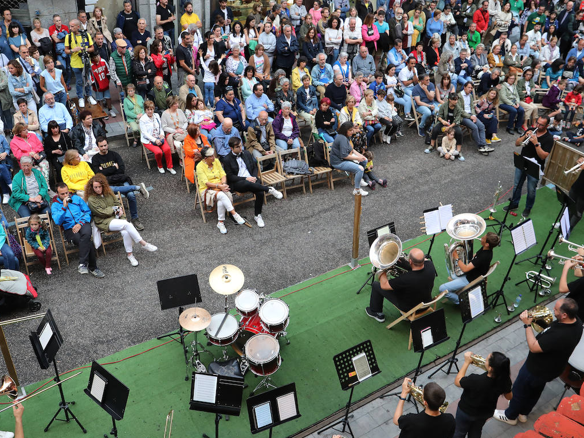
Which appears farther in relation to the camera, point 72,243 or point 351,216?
point 351,216

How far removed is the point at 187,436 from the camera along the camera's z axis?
573cm

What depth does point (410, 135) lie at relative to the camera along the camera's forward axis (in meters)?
12.8

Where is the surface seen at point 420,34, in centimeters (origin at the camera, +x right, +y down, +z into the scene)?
(381, -549, 1628)

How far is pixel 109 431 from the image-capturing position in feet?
18.6

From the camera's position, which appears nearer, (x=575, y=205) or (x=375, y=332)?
(x=375, y=332)

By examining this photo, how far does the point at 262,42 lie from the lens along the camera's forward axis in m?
13.4

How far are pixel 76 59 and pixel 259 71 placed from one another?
4109mm

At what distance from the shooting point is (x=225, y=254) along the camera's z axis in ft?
27.9

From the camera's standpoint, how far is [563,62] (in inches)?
607

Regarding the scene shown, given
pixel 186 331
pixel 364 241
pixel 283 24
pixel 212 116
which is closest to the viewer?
pixel 186 331

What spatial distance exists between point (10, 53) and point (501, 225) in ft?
34.3

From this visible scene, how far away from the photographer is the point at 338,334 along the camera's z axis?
23.4 ft

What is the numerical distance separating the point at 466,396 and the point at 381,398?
1.52 metres

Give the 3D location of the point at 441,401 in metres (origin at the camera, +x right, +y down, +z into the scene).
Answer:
(1.20, 1.47, 4.38)

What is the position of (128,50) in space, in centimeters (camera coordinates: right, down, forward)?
(-381, -391, 1232)

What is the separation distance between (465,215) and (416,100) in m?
6.15

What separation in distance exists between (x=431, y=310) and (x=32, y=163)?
21.6ft

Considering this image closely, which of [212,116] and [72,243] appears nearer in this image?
[72,243]

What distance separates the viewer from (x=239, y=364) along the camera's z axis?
6.37 metres

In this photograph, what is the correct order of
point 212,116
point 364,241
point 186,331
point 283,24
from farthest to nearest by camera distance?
point 283,24 → point 212,116 → point 364,241 → point 186,331

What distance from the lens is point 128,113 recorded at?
10695 mm

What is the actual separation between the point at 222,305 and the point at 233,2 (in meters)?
11.6
